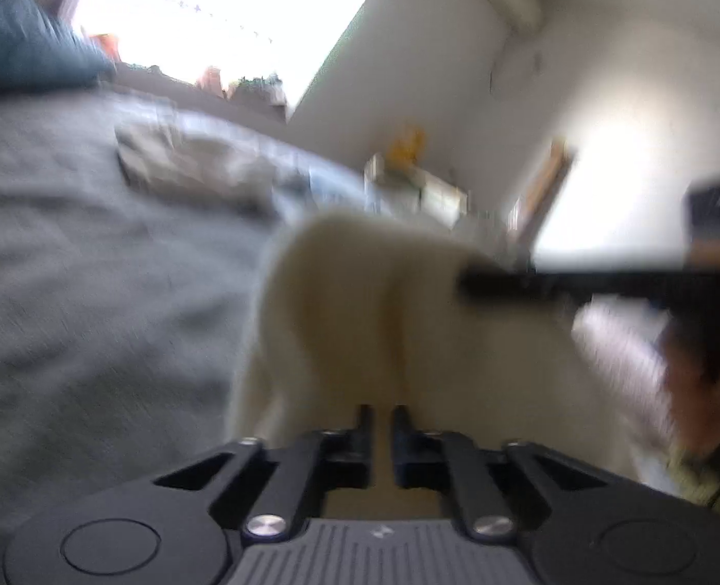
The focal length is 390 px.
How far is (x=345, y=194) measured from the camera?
2.898 ft

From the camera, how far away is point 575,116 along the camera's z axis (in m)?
1.961

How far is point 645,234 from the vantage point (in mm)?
1603

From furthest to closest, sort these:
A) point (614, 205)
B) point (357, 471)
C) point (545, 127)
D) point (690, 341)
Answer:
1. point (545, 127)
2. point (614, 205)
3. point (690, 341)
4. point (357, 471)

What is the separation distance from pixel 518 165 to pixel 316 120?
1.284 m

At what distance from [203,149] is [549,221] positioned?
6.626 ft

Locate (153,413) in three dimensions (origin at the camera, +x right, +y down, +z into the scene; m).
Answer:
(-0.103, 0.057, 0.164)

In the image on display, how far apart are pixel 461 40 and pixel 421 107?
2.028 feet

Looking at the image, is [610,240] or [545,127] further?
[545,127]

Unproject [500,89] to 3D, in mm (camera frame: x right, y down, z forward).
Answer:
(984, -1490, 2371)

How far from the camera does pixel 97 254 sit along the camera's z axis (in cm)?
25.6

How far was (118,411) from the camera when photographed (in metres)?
0.152

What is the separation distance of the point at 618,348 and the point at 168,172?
2.426 ft

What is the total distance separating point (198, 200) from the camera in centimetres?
46.6

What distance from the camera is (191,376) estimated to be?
20.2cm

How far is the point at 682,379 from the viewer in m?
0.147

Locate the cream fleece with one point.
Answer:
[367, 311]
